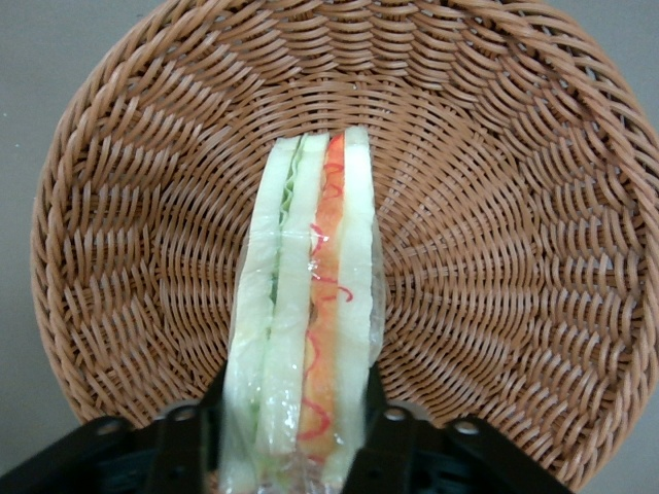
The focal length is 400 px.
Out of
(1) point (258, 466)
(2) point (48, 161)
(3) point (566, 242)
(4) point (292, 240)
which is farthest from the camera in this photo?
(3) point (566, 242)

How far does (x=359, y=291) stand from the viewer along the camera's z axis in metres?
0.14

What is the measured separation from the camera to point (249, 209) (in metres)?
0.21

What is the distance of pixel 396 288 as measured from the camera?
8.68 inches

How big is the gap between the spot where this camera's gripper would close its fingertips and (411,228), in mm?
98

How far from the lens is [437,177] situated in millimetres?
208

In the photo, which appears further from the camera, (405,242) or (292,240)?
(405,242)

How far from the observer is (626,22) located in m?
0.20

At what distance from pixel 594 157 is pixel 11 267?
0.32m

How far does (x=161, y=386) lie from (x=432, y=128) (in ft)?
0.67

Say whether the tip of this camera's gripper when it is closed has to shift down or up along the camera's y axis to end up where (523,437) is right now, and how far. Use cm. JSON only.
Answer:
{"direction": "down", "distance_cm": 4.5}

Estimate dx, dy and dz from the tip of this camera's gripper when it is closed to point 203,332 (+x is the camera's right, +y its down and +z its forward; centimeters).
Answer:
(-6.3, -0.5, 7.0)

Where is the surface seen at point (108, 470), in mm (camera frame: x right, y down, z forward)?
(-57, 55, 100)

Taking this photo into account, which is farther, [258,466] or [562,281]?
[562,281]

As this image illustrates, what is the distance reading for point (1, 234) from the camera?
24.0 centimetres

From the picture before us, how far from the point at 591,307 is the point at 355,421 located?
0.14 m

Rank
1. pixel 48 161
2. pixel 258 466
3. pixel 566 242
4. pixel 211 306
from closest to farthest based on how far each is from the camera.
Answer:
pixel 258 466, pixel 48 161, pixel 566 242, pixel 211 306

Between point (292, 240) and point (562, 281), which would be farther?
point (562, 281)

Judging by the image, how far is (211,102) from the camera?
0.20m

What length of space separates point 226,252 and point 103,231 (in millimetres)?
61

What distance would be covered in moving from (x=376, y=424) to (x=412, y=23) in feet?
0.52

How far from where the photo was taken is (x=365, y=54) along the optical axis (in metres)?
0.19

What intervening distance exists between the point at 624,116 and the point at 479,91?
60 millimetres

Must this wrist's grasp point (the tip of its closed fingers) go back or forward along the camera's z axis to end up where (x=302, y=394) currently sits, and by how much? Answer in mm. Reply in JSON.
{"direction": "back", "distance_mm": 42}

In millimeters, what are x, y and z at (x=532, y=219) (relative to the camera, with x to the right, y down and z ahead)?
(108, -18, 214)

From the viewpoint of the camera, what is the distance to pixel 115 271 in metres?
0.21

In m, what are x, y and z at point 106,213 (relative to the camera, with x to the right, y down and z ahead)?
(-0.113, -0.019, 0.199)
